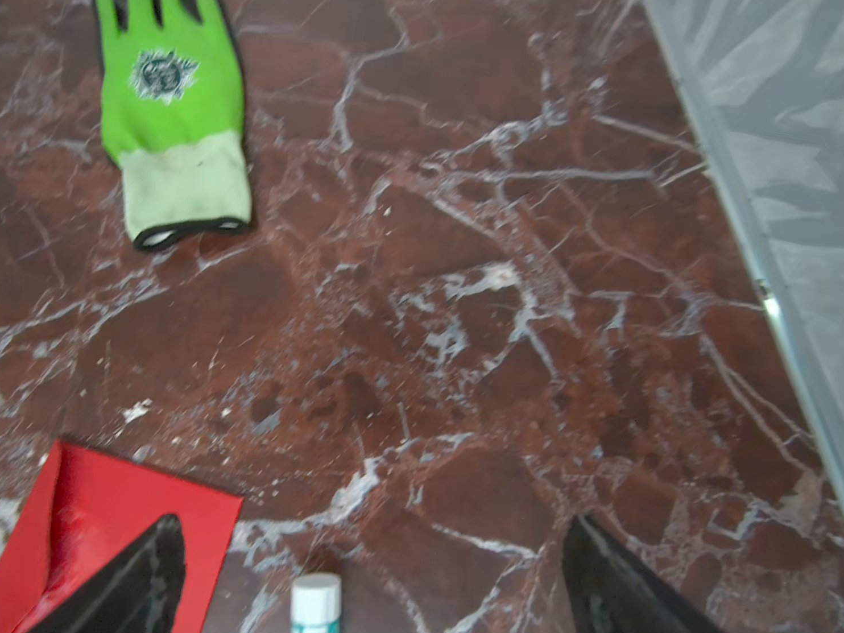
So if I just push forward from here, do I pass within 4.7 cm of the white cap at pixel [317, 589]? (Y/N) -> N
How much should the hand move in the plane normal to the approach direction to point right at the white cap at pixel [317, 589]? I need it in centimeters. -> 2.6 left / 10.5 down
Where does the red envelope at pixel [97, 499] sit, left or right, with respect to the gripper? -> left
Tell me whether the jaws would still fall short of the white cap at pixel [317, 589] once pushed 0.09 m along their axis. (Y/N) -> N
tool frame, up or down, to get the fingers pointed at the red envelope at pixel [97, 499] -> down
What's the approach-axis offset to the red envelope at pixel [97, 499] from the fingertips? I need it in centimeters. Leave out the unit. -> 7.9
